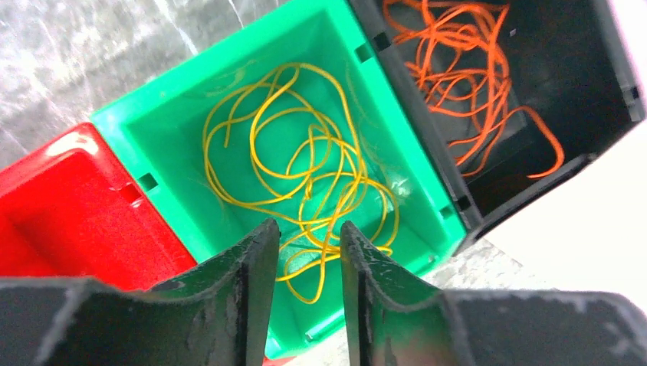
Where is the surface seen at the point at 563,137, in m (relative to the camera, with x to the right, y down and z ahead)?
(0.165, -0.031, 0.226)

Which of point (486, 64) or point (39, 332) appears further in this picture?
point (486, 64)

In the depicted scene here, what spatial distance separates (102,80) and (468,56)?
9.62 inches

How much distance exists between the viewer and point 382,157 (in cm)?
19.5

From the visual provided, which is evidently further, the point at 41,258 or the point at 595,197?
the point at 595,197

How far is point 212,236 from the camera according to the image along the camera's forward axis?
0.520 feet

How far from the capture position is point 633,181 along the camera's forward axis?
0.279m

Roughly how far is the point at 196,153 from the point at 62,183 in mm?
73

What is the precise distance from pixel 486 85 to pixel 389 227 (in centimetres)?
12.6

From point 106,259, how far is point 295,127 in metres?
0.157

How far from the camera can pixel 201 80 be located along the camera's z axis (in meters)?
0.141

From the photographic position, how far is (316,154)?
0.232 metres

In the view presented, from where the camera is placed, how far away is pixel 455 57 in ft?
0.764

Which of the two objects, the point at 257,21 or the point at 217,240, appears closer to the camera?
the point at 257,21

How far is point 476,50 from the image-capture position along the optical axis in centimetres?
23.4

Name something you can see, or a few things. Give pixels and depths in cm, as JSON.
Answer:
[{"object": "green bin", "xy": [163, 114], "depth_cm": 15.6}, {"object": "black bin", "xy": [596, 60], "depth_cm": 17.8}]

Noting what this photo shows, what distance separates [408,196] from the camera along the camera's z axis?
0.194 meters

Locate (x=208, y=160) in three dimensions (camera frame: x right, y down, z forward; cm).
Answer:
(-7.6, -1.5, 22.0)
